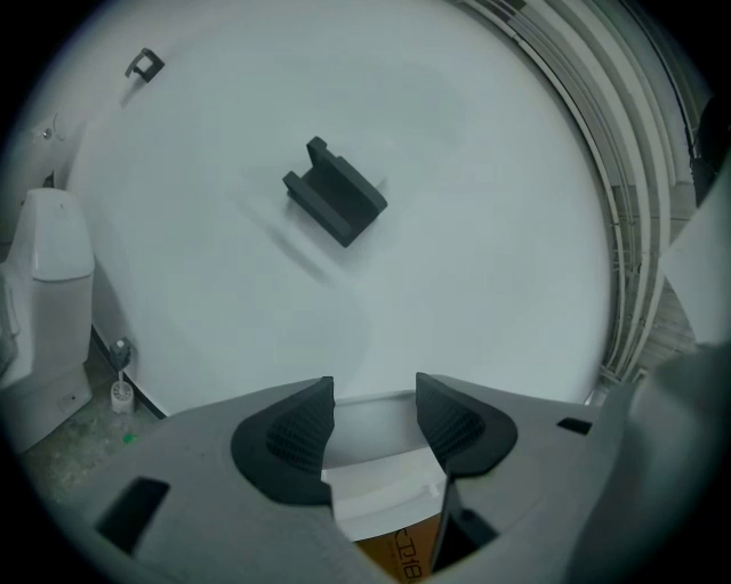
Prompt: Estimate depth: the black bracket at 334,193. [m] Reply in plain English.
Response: Along the camera's viewing axis, the black bracket at 334,193 is 0.288 meters out.

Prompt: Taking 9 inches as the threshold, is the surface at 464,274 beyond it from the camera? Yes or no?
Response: yes

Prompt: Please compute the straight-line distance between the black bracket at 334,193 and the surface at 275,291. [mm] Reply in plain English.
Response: Straight-line distance, the black bracket at 334,193 to the surface at 275,291: 228 millimeters.

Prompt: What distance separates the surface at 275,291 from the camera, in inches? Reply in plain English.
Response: In camera coordinates, the surface at 275,291 has a depth of 13.1 inches.

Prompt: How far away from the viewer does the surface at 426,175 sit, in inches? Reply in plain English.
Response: Relative to the camera, the surface at 426,175 sits at a depth of 13.4 inches.

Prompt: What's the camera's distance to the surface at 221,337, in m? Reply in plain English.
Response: In this image, the depth of the surface at 221,337 is roughly 0.323 meters.

